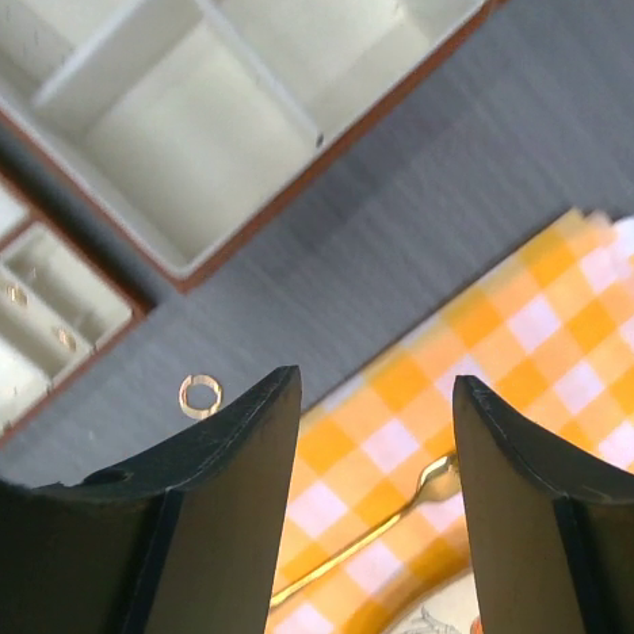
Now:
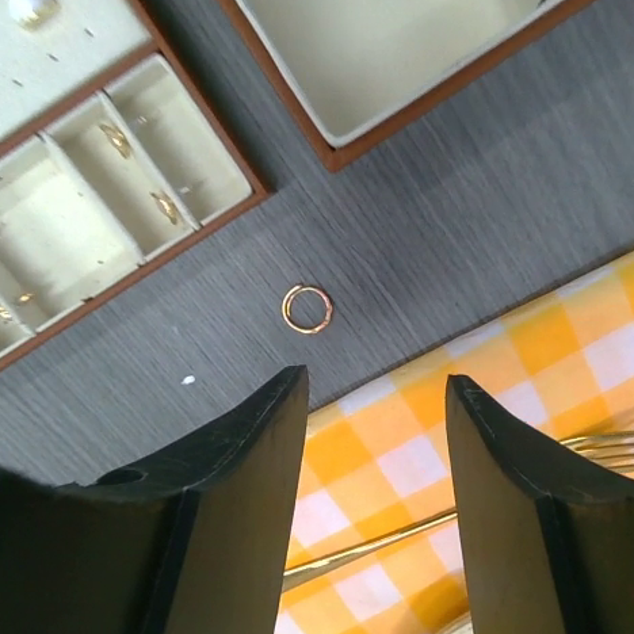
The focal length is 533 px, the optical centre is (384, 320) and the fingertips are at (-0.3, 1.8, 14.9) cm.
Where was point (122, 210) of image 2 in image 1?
[27, 346]
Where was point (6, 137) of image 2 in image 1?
out of view
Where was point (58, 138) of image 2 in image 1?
out of view
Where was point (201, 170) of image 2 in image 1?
[89, 302]
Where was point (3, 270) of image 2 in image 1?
out of view
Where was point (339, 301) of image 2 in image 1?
[226, 382]
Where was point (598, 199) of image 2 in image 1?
[418, 265]
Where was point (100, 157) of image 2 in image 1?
[2, 308]
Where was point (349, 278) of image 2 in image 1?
[231, 363]
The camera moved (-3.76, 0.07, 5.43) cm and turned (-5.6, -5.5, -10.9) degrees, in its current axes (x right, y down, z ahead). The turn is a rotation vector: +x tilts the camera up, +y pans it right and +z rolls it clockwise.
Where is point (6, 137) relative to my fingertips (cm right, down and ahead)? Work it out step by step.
In image 1: out of view, so can't triangulate
Depth: about 17.7 cm
Right of the camera: about -12.8 cm
Down from the camera: about -6.2 cm
Offset = (right, down, depth) - fingertips = (-12.8, -6.2, 17.7) - (-0.3, 1.8, 14.9) = (-12.5, -8.0, 2.8) cm
If I closed now, would that point be between the fingertips? no
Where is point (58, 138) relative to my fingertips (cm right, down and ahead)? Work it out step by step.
In image 1: out of view, so can't triangulate
Depth: about 18.3 cm
Right of the camera = (x - centre x) * depth / focal length = (58 - 384) * 18.3 / 533 = -11.2 cm
Down from the camera = (y - centre y) * depth / focal length = (138 - 320) * 18.3 / 533 = -6.2 cm
Offset = (right, down, depth) - fingertips = (-11.2, -6.2, 18.3) - (-0.3, 1.8, 14.9) = (-10.9, -8.0, 3.4) cm
If I closed now, would that point be between the fingertips? no
